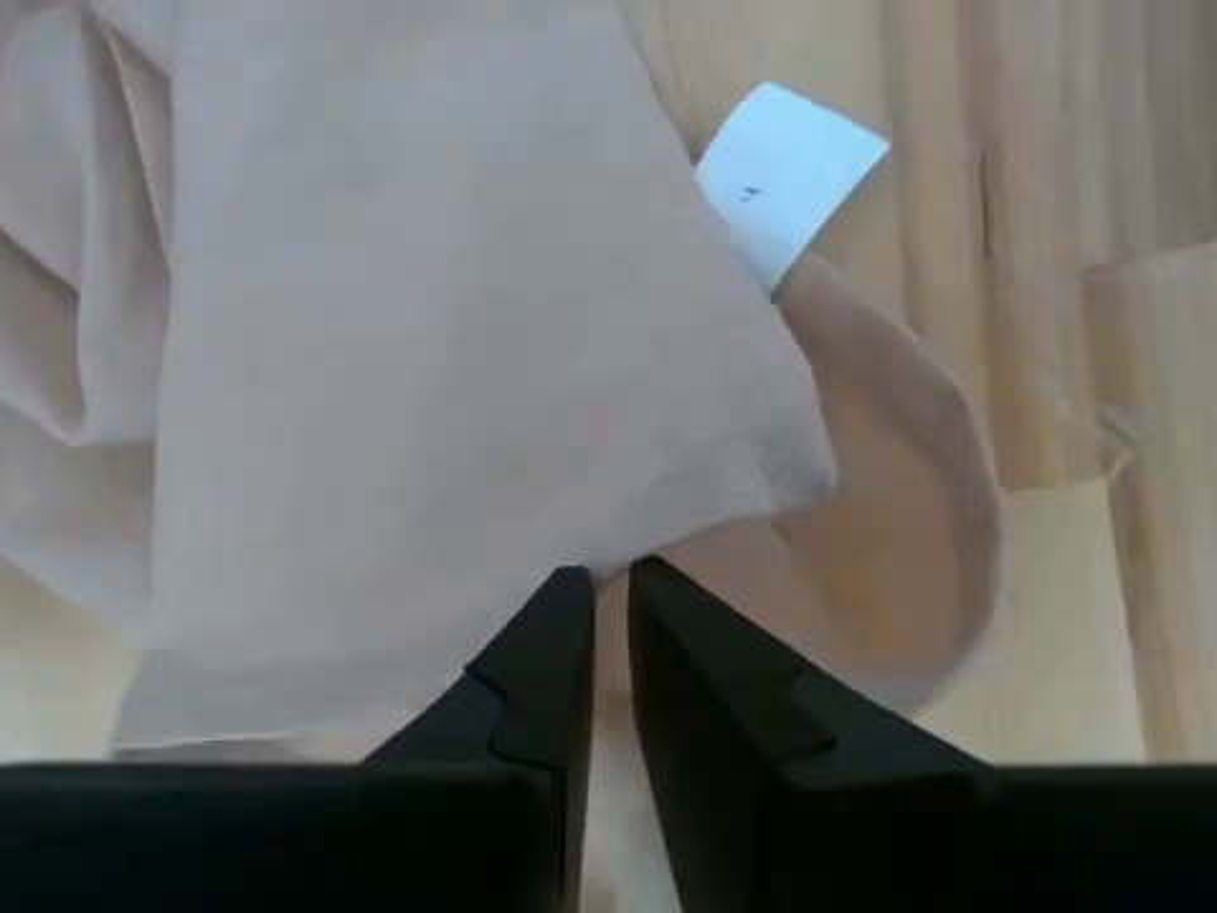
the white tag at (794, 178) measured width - 3 cm
